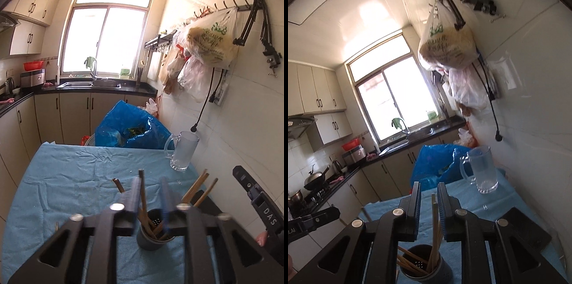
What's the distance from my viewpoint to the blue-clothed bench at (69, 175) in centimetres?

Depth: 41.0 cm.

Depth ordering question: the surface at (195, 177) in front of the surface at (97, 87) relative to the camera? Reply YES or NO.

YES.

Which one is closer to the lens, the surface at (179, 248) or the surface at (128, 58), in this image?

It's the surface at (179, 248).

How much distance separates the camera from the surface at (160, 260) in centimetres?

Looks like 23.1 cm.

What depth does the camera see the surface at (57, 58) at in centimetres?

About 134.2 cm from the camera.

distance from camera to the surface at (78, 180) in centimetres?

About 40.3 cm from the camera.

